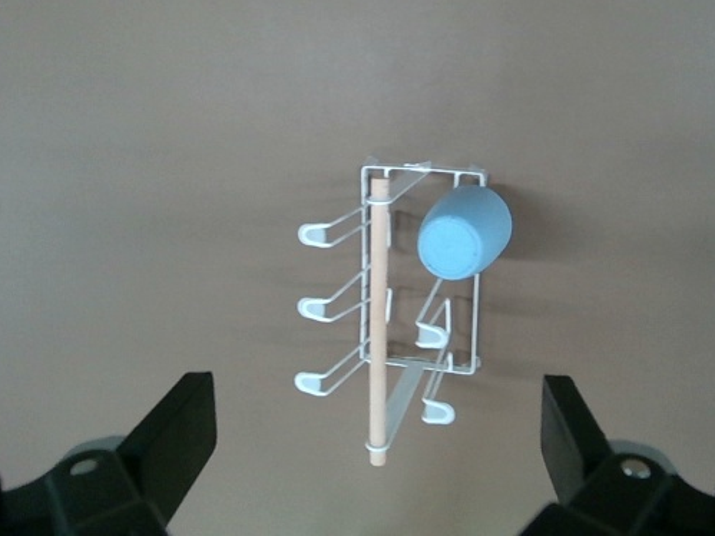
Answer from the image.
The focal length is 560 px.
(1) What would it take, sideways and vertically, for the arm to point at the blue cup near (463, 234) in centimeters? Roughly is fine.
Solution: right by 5 centimeters; up by 1 centimeter
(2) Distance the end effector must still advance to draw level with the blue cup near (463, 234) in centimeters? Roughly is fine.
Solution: 27 centimeters
